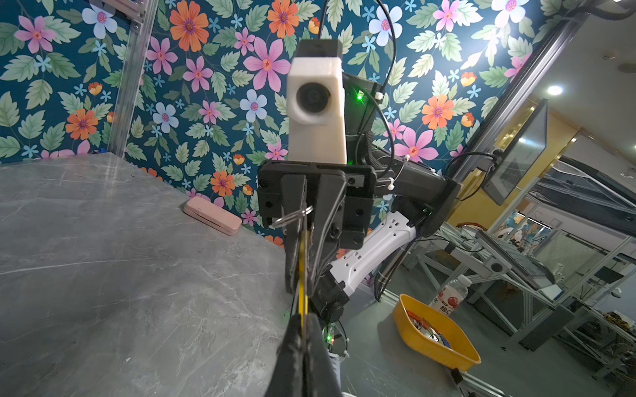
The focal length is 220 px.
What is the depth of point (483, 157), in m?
0.631
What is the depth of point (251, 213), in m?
0.809
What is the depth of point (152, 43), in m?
0.671
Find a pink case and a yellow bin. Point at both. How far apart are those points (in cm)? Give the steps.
Pink case: pixel (199, 208), depth ≈ 65.9 cm
Yellow bin: pixel (460, 357), depth ≈ 62.3 cm
Gap in the image plane ≈ 84.5 cm
Depth gap = 65.9 - 62.3 = 3.6 cm
Distance = √(gap in the image plane² + depth gap²) = √(84.5² + 3.6²) = 84.6 cm
